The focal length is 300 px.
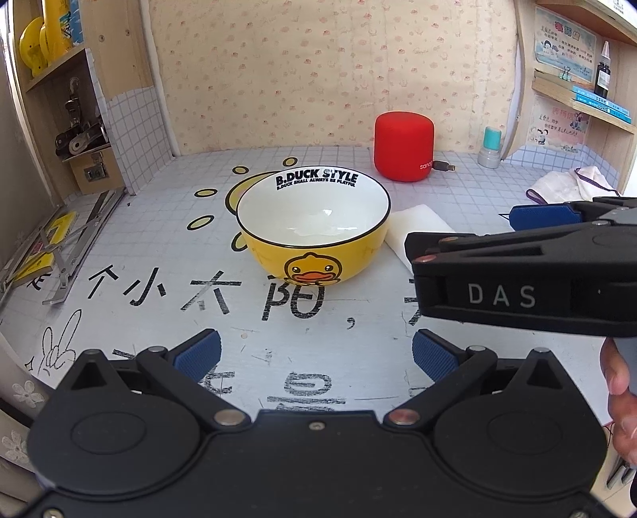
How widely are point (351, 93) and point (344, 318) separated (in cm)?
35.2

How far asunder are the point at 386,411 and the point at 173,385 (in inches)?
5.44

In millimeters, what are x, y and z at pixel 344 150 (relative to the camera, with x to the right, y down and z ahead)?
(45, -177, 451)

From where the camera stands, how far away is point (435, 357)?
10.7 cm

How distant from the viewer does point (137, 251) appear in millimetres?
292

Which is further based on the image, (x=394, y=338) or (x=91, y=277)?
(x=91, y=277)

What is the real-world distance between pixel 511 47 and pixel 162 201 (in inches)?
22.66

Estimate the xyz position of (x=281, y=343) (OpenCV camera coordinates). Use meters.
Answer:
(-0.025, 0.059, 0.205)

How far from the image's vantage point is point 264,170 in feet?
1.347

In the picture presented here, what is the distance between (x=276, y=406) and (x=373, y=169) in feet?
1.081

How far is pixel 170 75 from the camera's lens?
383mm

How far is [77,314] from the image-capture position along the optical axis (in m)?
0.225

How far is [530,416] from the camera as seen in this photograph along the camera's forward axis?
0.158 ft

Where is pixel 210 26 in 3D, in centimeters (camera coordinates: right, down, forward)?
(-16.1, -35.6, 32.3)

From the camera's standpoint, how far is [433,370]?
108 millimetres

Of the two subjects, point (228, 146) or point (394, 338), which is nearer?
point (394, 338)

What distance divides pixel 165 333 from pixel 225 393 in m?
0.076

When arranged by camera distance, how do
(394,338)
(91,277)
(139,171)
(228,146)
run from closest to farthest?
(394,338) → (91,277) → (139,171) → (228,146)

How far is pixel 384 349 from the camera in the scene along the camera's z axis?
196 mm

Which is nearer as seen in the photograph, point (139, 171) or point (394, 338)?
point (394, 338)

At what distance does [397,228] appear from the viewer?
26.5cm

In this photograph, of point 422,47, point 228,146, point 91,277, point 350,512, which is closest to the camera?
point 350,512

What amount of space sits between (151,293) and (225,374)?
11.7 centimetres
